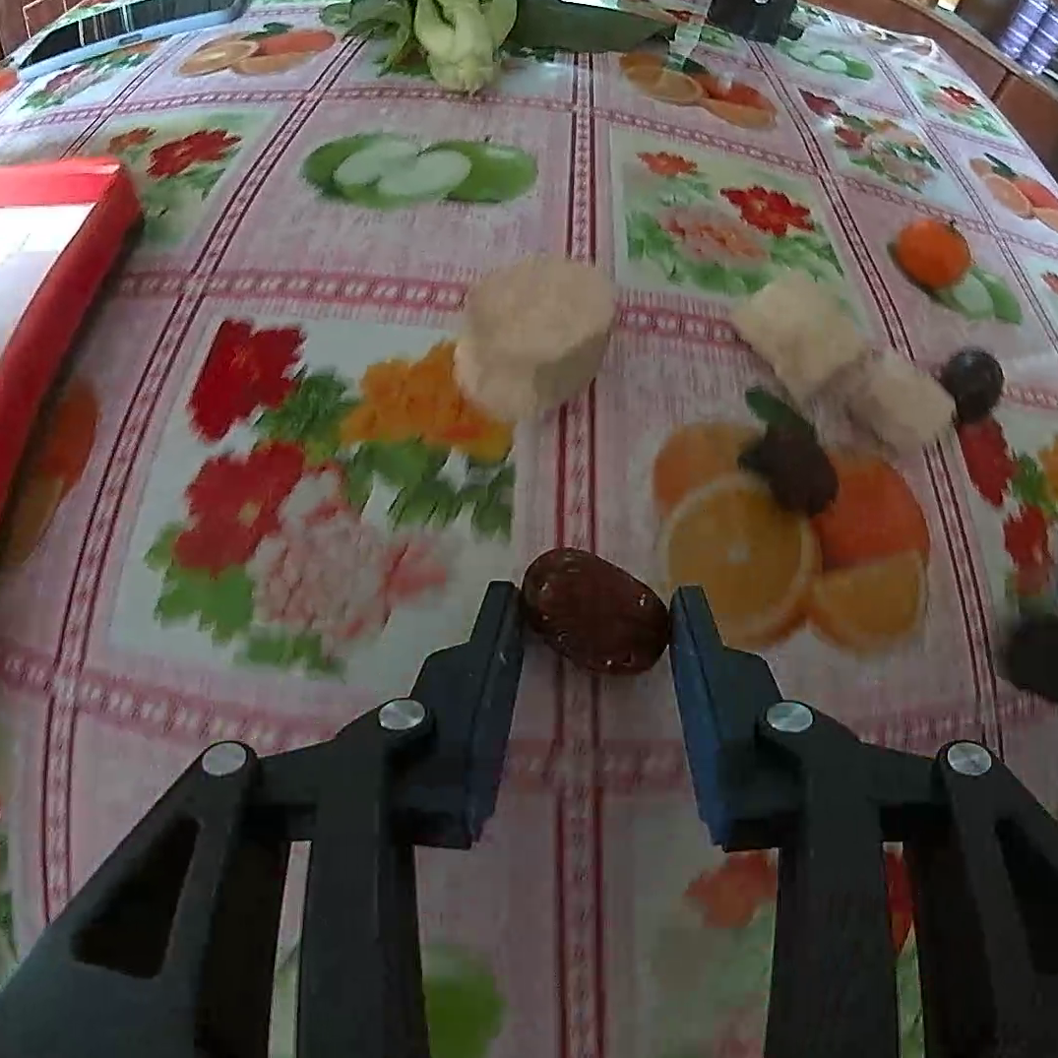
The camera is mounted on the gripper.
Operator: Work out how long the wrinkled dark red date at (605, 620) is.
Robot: 3.1 cm
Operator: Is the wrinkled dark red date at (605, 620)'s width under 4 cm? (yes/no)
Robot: yes
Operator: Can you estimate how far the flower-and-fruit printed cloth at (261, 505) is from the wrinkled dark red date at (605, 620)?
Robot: 8.4 cm
